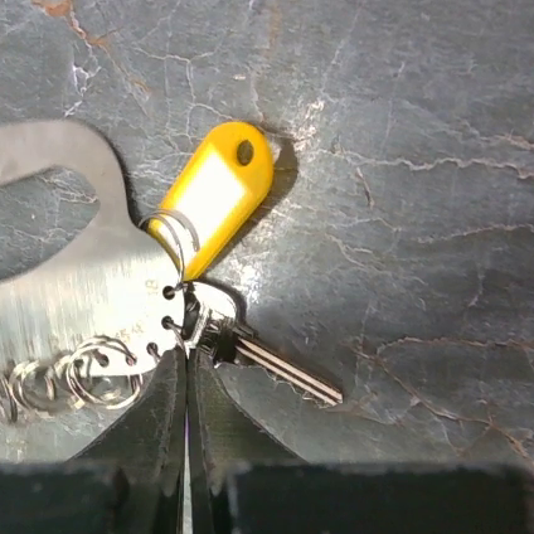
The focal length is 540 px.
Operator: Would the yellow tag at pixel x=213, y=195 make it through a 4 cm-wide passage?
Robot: yep
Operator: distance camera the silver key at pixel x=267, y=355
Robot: 14.7 cm.
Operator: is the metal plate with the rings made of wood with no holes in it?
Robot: no, it's a shiny metal plate with several small holes along its edge.
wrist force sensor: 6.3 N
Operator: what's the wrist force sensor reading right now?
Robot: the wrist force sensor reads 6.3 N.
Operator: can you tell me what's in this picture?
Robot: a gripper is reaching toward a metal key holder with rings, a key and a yellow tag on a grey, veined stone-like surface.
